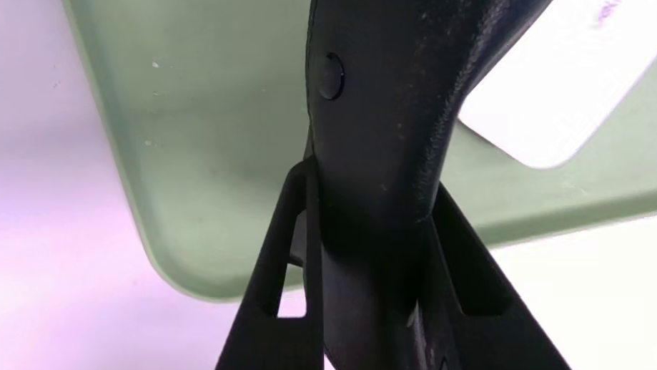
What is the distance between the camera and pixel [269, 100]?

20.4 cm.

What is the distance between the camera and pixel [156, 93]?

19.9 cm.

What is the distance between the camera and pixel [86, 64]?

19.6 cm.

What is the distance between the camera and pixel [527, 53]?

17.8 cm.

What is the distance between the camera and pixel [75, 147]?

20.4 cm.

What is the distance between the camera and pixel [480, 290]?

8.6 cm.

